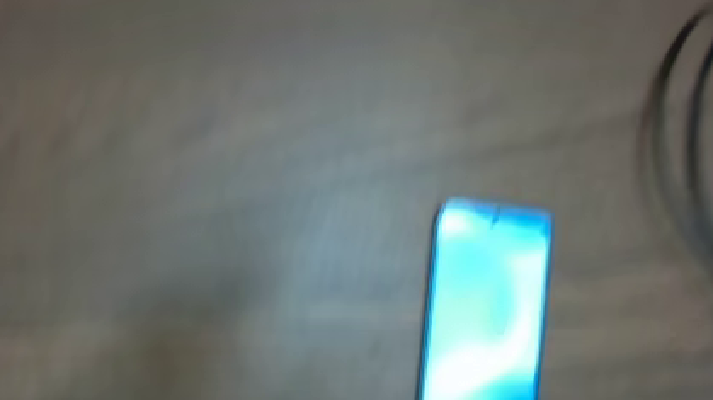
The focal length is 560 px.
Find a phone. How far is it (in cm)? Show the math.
Pixel: (492, 237)
Opposite edges: (426, 328), (541, 338)
Span in the image = sqrt((541 - 426)^2 + (338 - 328)^2) = 115 px
Actual span ≈ 7.5 cm
Depth = focal length * actual span / span in the image = 560 * 7.5 / 115 = 36.5 cm
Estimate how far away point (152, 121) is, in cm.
34.5
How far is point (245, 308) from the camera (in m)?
0.343
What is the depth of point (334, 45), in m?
0.359
